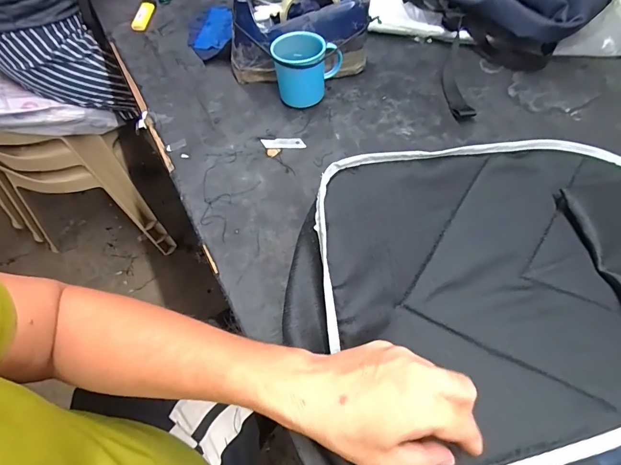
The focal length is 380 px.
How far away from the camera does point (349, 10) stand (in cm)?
52.7

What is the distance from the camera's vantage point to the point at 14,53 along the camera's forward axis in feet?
2.36

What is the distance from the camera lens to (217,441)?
449mm

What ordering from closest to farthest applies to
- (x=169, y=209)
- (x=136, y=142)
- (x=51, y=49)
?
1. (x=51, y=49)
2. (x=136, y=142)
3. (x=169, y=209)

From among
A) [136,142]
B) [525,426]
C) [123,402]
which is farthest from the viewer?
[136,142]

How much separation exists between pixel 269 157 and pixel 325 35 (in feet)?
0.65

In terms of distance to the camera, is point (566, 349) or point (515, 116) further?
point (515, 116)

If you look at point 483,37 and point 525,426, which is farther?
point 483,37

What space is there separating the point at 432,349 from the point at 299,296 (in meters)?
0.13

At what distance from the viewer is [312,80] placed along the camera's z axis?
56.0 centimetres

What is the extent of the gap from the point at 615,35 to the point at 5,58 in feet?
3.65

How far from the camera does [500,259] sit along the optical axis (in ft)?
1.30

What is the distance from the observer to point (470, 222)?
0.41 meters

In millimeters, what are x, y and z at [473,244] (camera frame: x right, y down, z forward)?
(172, 13, 399)

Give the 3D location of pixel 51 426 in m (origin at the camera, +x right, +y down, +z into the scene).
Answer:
(-0.166, 0.125, 0.242)

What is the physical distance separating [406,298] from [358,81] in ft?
1.27

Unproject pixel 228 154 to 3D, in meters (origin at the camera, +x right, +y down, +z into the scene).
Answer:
(-0.115, -0.110, 0.530)

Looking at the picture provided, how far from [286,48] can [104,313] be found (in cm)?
42.6

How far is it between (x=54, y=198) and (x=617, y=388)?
5.285 feet

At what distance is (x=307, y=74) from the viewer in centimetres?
55.5

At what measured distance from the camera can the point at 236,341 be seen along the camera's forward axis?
323 mm

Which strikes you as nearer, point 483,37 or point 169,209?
point 483,37

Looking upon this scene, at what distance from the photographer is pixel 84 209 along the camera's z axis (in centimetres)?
142.2
